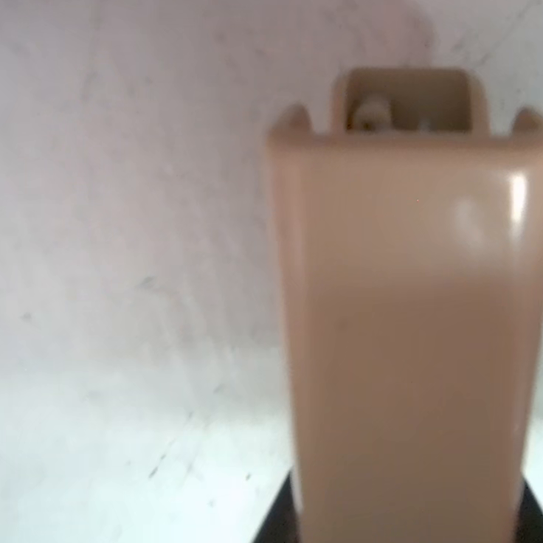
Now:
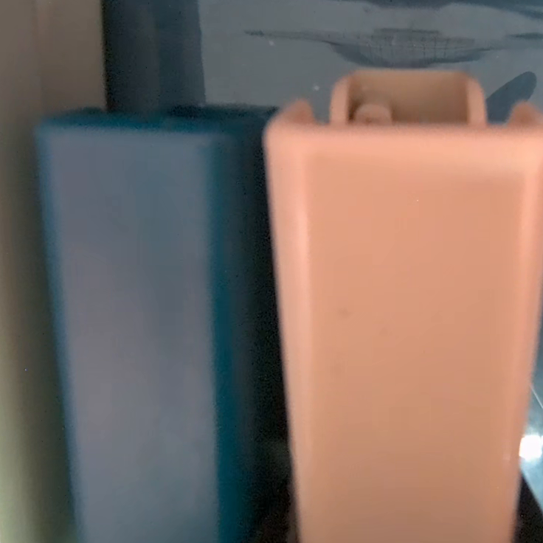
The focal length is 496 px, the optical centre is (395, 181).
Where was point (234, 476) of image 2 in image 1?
moved
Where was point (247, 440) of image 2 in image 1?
moved
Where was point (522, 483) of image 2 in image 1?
on the gripper
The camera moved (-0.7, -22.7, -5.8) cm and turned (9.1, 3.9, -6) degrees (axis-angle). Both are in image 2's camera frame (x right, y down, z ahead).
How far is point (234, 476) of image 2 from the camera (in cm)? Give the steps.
Match in image 1: it moved, so can't triangulate
Estimated depth ≈ 6.7 cm
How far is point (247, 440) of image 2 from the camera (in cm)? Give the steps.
Match in image 1: it moved, so can't triangulate
Estimated depth ≈ 6.8 cm
